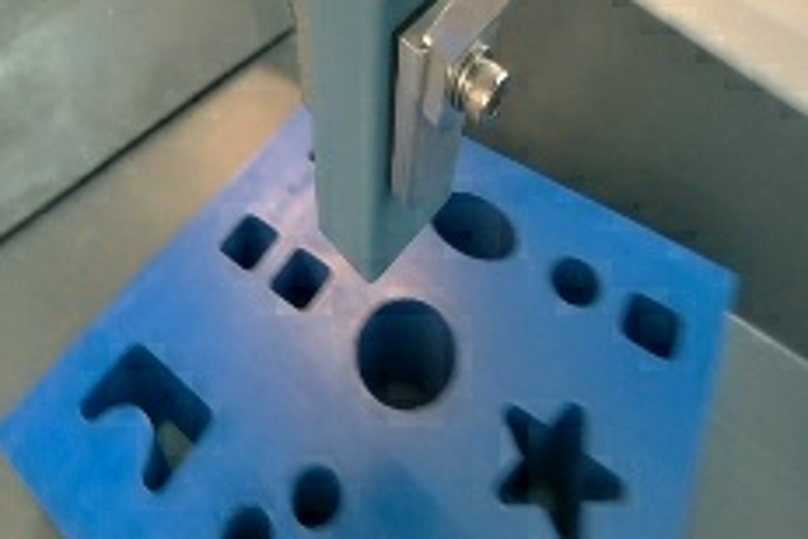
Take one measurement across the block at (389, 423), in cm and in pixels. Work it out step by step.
Actual span ≈ 25.0 cm
Opposite edges: (63, 356), (689, 485)
Span in the image = √((689 − 63)² + (485 − 356)²) = 639 px
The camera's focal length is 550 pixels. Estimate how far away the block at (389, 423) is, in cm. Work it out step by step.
Depth = focal length × actual span ÷ span in the image = 550 × 25.0 ÷ 639 = 21.5 cm
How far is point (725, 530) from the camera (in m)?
0.233
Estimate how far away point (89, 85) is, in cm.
37.7
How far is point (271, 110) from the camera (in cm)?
40.8
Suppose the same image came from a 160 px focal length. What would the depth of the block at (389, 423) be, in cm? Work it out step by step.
Depth = focal length × actual span ÷ span in the image = 160 × 25.0 ÷ 639 = 6.3 cm
